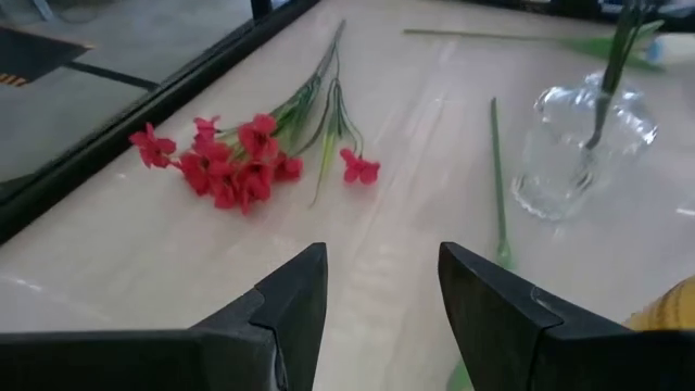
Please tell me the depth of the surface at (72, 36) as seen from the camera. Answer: 241.0 cm.
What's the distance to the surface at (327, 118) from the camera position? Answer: 35.6 cm.
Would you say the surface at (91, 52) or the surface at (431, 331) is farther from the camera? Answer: The surface at (91, 52).
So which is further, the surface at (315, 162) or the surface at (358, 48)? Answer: The surface at (358, 48).
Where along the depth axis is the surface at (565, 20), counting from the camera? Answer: 50.9 cm.
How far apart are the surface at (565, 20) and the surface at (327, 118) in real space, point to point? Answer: 41.3 cm.
